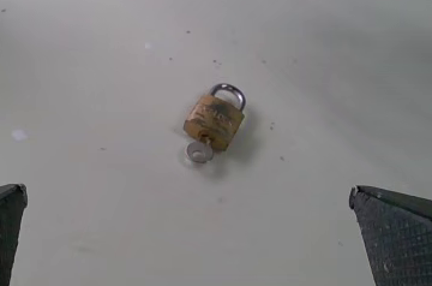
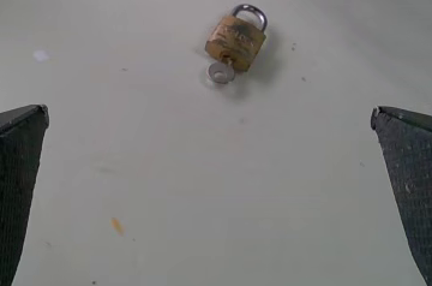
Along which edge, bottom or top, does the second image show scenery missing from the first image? bottom
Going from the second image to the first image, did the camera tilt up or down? up
